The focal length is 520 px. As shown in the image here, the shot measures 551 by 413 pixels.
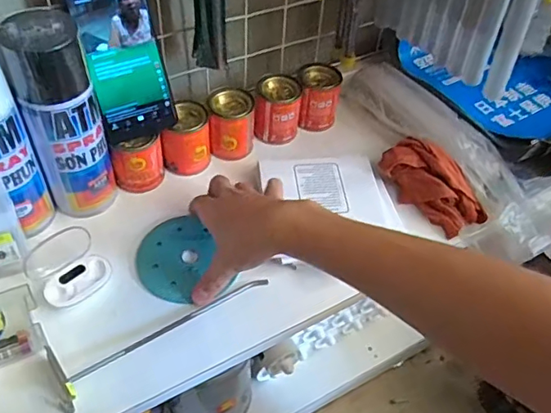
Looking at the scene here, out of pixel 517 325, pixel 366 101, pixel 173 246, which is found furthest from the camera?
pixel 366 101

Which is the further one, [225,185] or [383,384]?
[383,384]

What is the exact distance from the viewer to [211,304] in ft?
1.619

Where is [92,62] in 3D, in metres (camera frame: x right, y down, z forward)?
(-0.173, -0.137, 0.491)

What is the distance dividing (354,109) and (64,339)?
0.434 metres

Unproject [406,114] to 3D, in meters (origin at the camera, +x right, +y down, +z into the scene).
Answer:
(0.163, -0.114, 0.644)

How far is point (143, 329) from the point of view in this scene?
18.61 inches

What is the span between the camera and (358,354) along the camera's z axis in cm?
77.4

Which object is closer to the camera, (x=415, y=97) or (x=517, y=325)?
(x=517, y=325)

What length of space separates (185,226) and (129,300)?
0.321 ft

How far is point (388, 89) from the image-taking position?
0.673m

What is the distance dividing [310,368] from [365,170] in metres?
0.341

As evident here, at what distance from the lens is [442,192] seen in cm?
56.5

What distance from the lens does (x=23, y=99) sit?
43.6cm

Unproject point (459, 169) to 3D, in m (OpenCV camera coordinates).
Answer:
(0.202, -0.041, 0.572)

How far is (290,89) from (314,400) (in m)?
0.454

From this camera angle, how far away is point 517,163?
1.908ft

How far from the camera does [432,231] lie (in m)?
0.575

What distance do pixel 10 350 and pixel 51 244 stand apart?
0.130 meters

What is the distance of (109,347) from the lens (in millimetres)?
453

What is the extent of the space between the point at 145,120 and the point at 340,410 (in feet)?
1.692

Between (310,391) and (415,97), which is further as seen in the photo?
(310,391)

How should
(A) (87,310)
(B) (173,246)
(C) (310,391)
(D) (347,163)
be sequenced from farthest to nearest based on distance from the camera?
(C) (310,391) → (D) (347,163) → (B) (173,246) → (A) (87,310)
